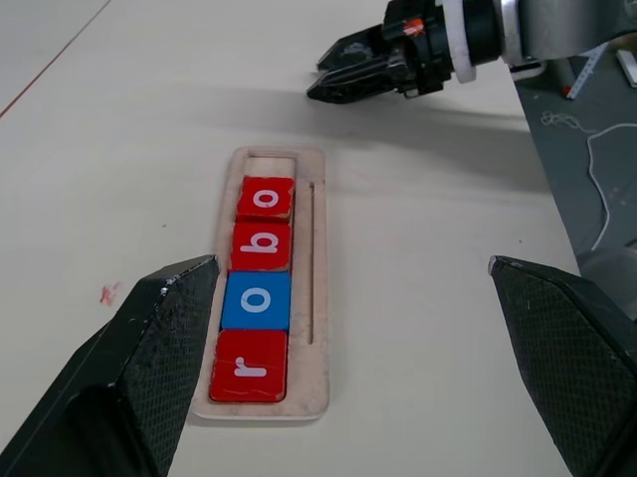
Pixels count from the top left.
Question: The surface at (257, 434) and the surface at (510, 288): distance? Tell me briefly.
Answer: Somewhere around 11.7 cm.

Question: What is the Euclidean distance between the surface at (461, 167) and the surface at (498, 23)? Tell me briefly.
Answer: Estimated: 8.6 cm.

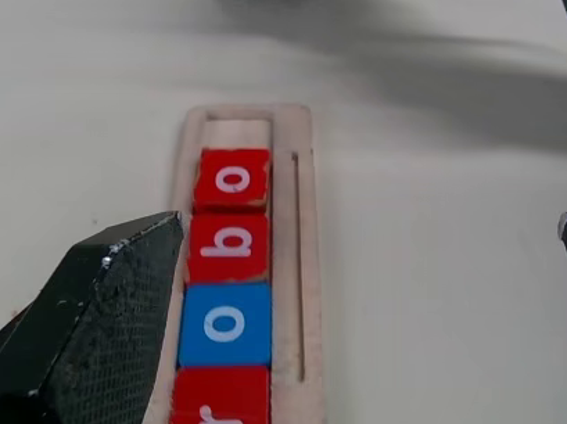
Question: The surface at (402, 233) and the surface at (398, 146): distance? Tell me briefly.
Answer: Somewhere around 4.8 cm.

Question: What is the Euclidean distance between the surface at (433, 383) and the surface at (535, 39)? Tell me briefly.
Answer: Estimated: 21.4 cm.

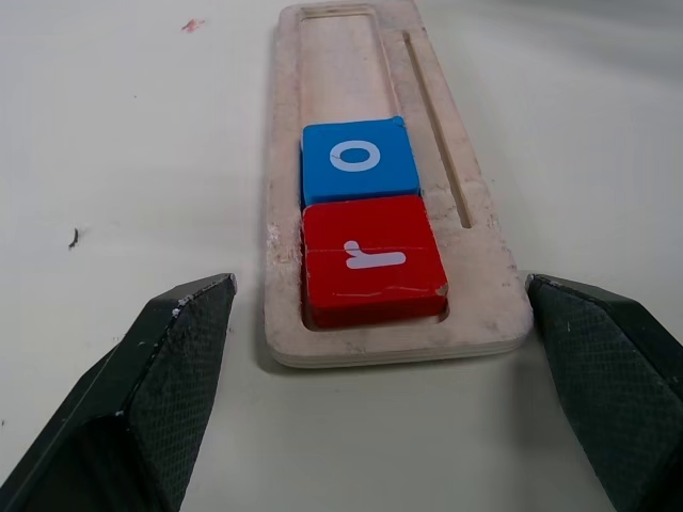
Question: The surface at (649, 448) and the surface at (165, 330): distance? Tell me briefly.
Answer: Somewhere around 7.7 cm.

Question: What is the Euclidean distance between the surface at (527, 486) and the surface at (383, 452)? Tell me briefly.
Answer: Estimated: 2.8 cm.

